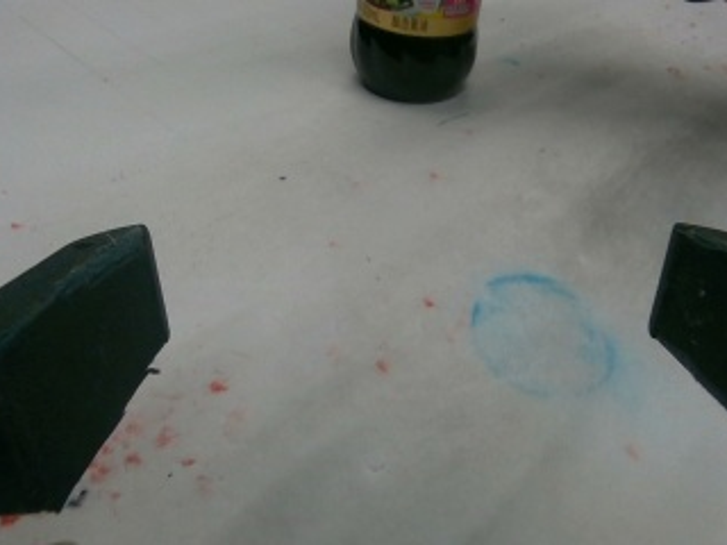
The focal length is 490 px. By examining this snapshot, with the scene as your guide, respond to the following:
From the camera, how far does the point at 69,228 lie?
20.6cm

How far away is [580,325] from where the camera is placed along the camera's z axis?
20.3cm

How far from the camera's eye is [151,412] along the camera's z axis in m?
0.158

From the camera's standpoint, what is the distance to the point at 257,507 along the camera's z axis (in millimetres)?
147

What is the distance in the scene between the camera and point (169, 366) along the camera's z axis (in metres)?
0.172

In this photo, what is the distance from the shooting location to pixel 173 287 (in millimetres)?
195

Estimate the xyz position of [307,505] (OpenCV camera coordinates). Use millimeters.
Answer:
(-17, 71, 150)

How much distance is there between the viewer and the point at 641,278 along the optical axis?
0.221m

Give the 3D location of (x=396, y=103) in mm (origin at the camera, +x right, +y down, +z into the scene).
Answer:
(20, -102, 297)

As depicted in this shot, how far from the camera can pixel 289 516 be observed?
0.485 feet

